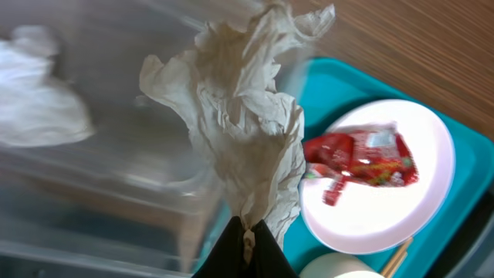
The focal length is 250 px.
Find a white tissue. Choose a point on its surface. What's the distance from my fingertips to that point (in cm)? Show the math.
Where the fingertips would meet: at (245, 228), depth: about 9.5 cm
White tissue: at (45, 120), depth: about 21.0 cm
Ahead = object depth - fingertip depth = 21.0 - 9.5 = 11.5 cm
Right of the fingertips: about -17.1 cm
Down from the fingertips: about -5.0 cm
Distance = sqrt(ahead^2 + right^2 + down^2) = sqrt(11.5^2 + (-17.1)^2 + (-5.0)^2) = 21.2 cm
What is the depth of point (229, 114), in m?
0.093
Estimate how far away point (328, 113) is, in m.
0.265
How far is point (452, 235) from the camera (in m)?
0.330
